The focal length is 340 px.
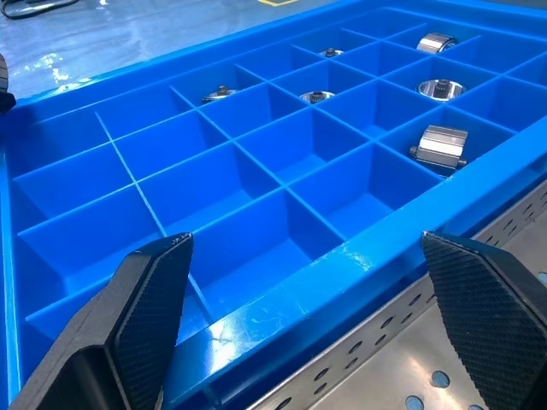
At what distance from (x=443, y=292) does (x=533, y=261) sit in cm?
10.1

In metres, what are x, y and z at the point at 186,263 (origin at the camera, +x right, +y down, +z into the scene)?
(-0.023, 0.017, 0.095)

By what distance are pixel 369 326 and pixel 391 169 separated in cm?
8.7

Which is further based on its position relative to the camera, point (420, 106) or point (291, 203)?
point (420, 106)

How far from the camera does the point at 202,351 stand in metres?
0.085

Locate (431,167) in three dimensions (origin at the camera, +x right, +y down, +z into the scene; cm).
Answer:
(8.8, -1.9, 18.1)

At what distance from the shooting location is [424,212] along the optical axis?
115 millimetres

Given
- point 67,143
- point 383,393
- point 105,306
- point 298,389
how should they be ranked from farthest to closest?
point 67,143 > point 383,393 > point 298,389 > point 105,306

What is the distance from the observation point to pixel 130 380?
0.062 metres

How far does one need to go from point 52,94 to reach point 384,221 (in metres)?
0.213

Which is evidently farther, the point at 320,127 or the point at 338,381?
the point at 320,127

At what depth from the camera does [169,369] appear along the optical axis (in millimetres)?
78

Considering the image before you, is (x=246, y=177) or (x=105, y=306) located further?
(x=246, y=177)

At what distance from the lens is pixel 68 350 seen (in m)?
0.057

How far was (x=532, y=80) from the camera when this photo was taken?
8.18 inches

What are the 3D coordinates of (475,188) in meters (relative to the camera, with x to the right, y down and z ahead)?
(0.075, -0.006, 0.121)

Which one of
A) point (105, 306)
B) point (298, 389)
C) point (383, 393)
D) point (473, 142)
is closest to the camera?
point (105, 306)

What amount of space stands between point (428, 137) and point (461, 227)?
0.069 meters

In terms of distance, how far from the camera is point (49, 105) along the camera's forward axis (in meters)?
0.210

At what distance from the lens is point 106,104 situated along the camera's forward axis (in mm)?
227

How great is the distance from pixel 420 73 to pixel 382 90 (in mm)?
38

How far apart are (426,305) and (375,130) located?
12.9 centimetres

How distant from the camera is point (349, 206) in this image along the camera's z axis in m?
0.190
